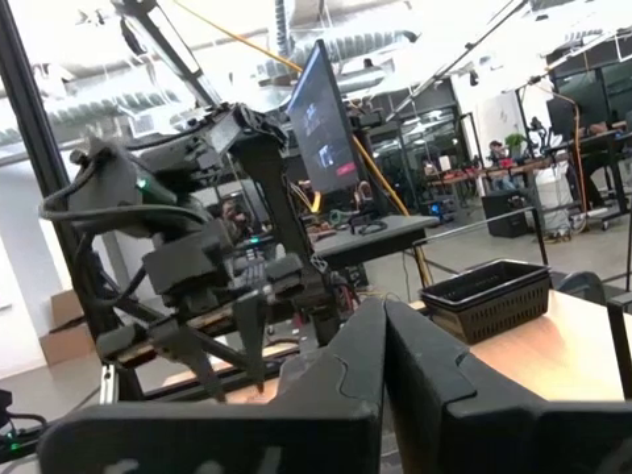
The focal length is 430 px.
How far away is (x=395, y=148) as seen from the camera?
15.434 feet

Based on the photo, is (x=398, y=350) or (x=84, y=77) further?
(x=84, y=77)

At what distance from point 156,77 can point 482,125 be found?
3289 millimetres

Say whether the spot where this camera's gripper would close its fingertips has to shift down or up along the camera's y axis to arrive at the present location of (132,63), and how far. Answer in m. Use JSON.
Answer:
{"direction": "up", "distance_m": 1.476}

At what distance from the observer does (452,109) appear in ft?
15.47

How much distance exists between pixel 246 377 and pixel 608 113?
447.3 centimetres

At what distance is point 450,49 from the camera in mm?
4535

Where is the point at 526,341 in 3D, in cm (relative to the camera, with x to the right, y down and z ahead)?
(27.9, 13.9, 54.5)

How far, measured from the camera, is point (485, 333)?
581mm

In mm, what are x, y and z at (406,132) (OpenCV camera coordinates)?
(1009, -1162, 4695)

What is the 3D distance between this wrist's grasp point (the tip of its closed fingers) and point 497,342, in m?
0.52

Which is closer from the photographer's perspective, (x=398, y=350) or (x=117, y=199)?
(x=398, y=350)

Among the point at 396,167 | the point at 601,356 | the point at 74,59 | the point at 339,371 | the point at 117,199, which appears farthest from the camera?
the point at 396,167

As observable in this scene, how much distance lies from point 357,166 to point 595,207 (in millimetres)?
3748

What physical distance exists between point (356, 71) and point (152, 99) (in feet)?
6.71

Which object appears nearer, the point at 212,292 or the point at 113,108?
the point at 212,292

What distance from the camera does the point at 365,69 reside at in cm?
450.1

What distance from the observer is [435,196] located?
470.9cm

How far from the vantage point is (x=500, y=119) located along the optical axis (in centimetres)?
450.0

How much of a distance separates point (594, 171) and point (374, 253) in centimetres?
365.2

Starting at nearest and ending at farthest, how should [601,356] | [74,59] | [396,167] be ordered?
[601,356], [74,59], [396,167]

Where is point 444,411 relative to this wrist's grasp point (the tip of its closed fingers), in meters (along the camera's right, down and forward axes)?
(0.000, 0.006, -0.048)

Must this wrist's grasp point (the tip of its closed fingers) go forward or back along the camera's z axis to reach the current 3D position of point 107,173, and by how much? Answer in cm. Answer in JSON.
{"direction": "forward", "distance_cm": 23.1}

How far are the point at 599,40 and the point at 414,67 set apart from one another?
74.03 inches

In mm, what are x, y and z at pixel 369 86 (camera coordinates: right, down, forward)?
(583, -1625, 4583)

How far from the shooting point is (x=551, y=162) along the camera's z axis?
3.84m

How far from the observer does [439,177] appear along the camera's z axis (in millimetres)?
4619
